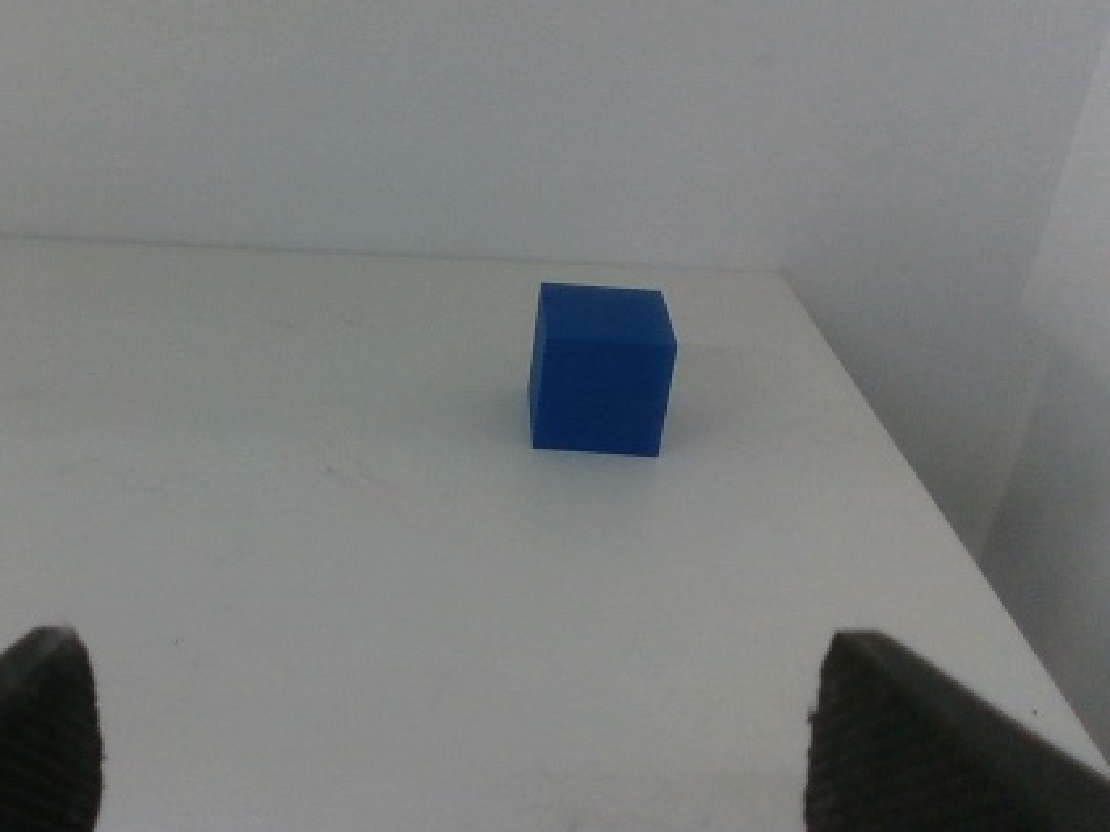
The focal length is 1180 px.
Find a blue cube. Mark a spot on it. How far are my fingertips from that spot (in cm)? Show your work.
Where the fingertips would meet: at (454, 717), depth ≈ 11.9 cm
Blue cube: at (604, 368), depth ≈ 45.0 cm
Forward = object depth − fingertip depth = 45.0 − 11.9 = 33.1 cm
Right of the fingertips ≈ 7.7 cm
Down from the fingertips ≈ -4.3 cm
Total distance = √(forward² + right² + down²) = √(33.1² + 7.7² + (-4.3)²) = 34.3 cm
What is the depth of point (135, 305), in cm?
57.8
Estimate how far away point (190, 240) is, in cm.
64.9
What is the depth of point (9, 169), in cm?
63.5
